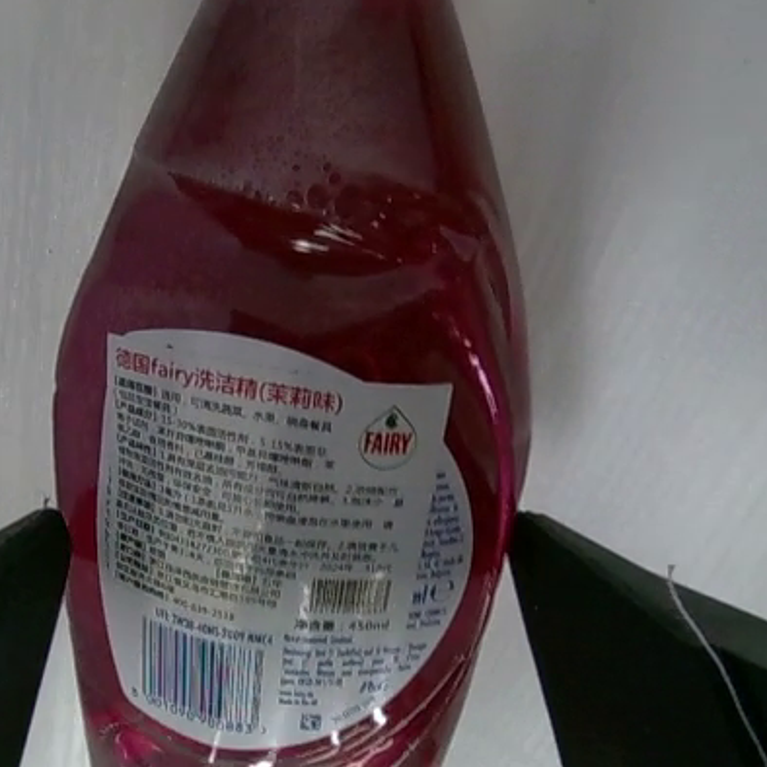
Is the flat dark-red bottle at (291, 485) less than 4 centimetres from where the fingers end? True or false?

True.

